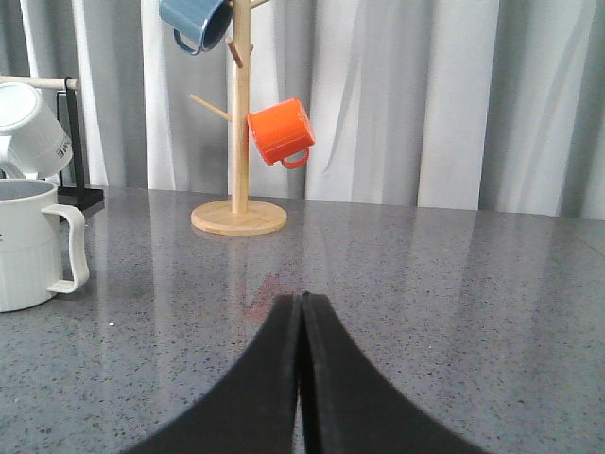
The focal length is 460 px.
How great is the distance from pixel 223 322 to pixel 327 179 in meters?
0.413

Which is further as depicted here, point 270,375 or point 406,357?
point 406,357

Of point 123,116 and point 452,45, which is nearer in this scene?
point 452,45

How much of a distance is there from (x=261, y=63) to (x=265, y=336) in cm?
66.5

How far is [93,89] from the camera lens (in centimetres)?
75.5

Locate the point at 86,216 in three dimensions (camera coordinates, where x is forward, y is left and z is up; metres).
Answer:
(0.639, 0.290, 0.000)

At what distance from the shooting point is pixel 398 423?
6.3 centimetres

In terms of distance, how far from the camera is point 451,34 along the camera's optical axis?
0.672 meters

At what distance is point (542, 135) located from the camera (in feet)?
2.311

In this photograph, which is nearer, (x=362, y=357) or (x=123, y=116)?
(x=362, y=357)

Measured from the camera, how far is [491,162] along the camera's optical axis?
0.745m

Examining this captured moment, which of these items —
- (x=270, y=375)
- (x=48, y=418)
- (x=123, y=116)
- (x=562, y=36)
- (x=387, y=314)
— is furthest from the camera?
(x=123, y=116)

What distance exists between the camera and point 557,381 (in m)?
0.336

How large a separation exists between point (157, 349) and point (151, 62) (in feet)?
1.717

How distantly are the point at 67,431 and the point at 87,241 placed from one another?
0.318 m

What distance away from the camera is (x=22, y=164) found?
580mm

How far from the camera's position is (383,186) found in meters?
0.762

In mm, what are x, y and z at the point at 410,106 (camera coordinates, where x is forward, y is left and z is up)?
(734, -175, 172)

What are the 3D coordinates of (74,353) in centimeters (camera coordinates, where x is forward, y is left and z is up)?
(34.4, 16.5, -10.1)

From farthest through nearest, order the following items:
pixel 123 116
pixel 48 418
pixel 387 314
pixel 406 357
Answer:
pixel 123 116 > pixel 387 314 > pixel 406 357 > pixel 48 418

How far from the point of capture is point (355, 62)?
2.262 ft

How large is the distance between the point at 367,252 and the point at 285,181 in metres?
0.259

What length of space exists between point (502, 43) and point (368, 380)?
2.391 ft
